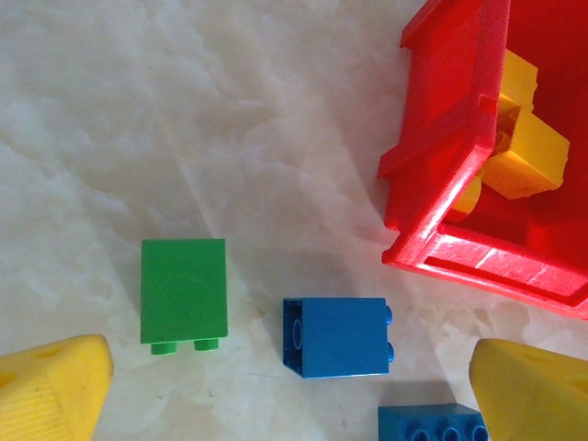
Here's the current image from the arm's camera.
- Is it wrong to say that the green lego located at (x=185, y=290) sits right of the blue lego located at (x=334, y=336) from the camera's point of view?
A: no
B: yes
- B
- Mirror the photo across its vertical centre line. From the blue lego located at (x=334, y=336), which way is the green lego located at (x=185, y=290) now, left or right?
A: left
B: right
- B
